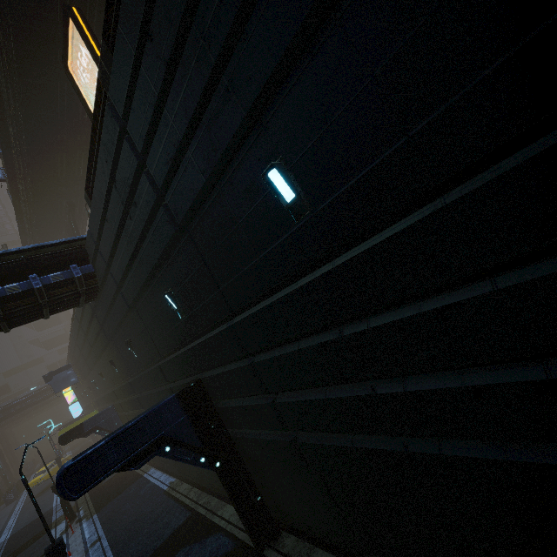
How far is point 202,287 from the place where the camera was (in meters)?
6.84

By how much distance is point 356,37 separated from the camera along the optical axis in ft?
9.66

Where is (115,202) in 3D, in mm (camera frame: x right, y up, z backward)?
(-4802, 2241, -8195)

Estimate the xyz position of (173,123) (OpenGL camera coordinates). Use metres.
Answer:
(-1.94, 2.87, -5.14)

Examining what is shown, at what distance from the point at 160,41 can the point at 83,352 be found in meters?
25.1

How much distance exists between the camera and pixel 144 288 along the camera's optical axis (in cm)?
914

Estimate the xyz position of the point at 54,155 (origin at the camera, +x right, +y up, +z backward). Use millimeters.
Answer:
(-16634, 9141, -20672)

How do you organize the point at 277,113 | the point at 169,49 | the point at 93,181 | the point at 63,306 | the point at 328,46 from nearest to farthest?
the point at 328,46 < the point at 277,113 < the point at 169,49 < the point at 93,181 < the point at 63,306

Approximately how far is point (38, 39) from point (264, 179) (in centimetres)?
1883

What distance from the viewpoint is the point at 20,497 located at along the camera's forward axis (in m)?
34.3

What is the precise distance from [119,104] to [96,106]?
2.75 m

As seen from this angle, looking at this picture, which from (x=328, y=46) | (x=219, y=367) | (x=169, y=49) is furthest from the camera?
(x=219, y=367)

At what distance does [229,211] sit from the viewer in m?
5.23

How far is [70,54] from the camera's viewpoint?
1104cm

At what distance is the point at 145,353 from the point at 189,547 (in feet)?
22.7

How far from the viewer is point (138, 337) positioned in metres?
11.8

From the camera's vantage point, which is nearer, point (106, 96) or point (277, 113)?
point (277, 113)

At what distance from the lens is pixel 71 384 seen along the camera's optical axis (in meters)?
29.2

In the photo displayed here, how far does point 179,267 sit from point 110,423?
65.7 ft

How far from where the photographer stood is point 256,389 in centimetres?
628

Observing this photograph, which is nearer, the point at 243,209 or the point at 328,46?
the point at 328,46

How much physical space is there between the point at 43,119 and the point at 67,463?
21237 millimetres
